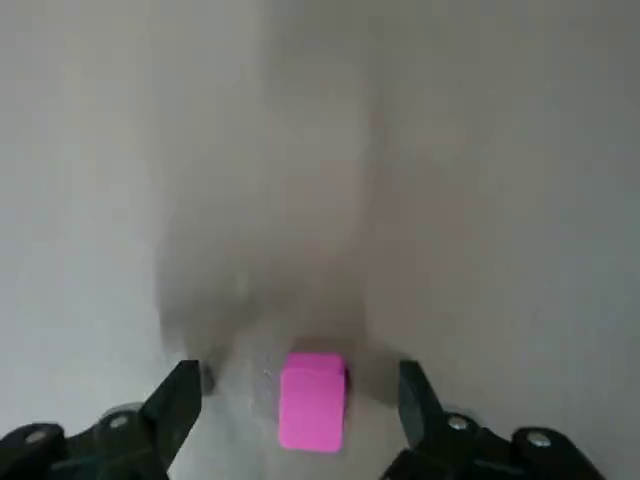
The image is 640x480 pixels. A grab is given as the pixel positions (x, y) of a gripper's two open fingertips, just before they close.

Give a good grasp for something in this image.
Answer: [[254, 390], [375, 398]]

